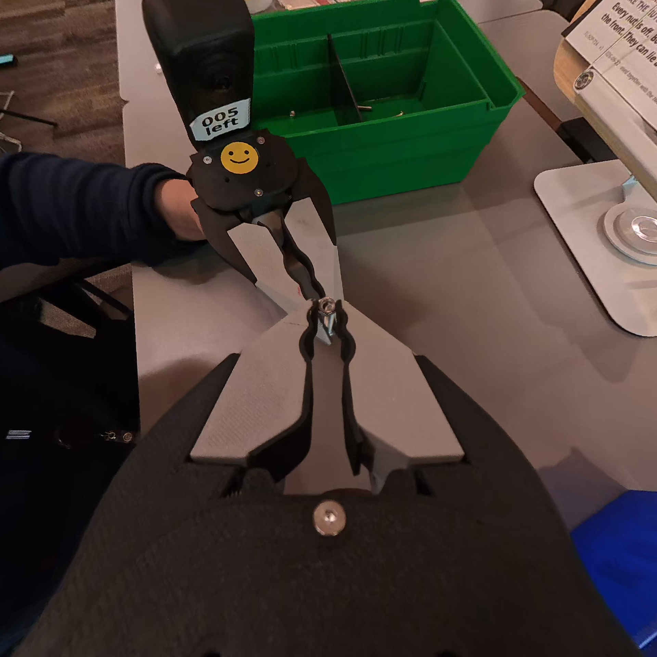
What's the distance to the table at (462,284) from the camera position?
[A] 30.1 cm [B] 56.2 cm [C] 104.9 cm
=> A
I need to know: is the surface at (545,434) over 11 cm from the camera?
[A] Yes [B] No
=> A
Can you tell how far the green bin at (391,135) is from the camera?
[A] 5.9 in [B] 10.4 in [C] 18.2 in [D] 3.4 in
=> B
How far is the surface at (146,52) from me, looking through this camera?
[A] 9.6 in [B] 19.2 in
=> B
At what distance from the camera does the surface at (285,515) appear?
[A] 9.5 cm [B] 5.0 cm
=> B
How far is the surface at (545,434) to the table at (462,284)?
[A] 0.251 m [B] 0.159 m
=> B
